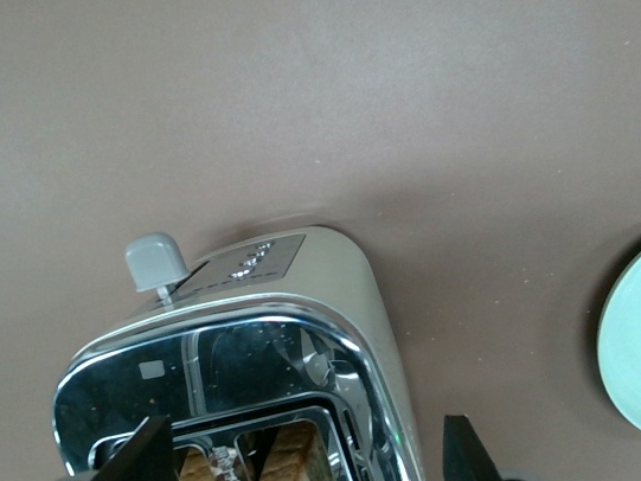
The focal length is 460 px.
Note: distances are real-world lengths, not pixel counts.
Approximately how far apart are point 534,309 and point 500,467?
0.498 ft

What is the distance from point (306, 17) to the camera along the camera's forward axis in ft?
1.077

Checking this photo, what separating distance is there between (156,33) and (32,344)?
0.916ft

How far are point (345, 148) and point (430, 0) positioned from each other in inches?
4.63

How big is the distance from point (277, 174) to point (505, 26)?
194 millimetres

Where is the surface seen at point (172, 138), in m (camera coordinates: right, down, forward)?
(-0.112, -0.078, 0.354)

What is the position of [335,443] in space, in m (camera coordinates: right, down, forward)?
(0.007, 0.087, 0.194)

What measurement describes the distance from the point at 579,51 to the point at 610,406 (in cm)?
28.9

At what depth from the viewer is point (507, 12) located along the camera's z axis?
0.317 m

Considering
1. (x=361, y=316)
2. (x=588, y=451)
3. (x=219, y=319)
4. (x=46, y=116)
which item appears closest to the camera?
(x=219, y=319)

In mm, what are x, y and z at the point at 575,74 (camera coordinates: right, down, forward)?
(183, -119, 322)

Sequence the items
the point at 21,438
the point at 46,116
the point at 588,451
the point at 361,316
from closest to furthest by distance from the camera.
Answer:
the point at 361,316
the point at 46,116
the point at 588,451
the point at 21,438

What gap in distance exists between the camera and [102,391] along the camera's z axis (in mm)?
194

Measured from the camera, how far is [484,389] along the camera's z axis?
1.248 feet

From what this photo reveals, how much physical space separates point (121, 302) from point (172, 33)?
215 millimetres

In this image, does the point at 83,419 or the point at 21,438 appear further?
the point at 21,438

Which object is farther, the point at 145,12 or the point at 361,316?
the point at 145,12

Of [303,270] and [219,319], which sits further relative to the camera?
[303,270]

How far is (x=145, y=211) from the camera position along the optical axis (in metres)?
0.368

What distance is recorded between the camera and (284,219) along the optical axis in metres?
0.363

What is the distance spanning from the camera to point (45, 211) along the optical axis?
0.374 m

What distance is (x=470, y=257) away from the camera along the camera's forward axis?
357 millimetres

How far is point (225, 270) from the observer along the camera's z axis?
25.3cm
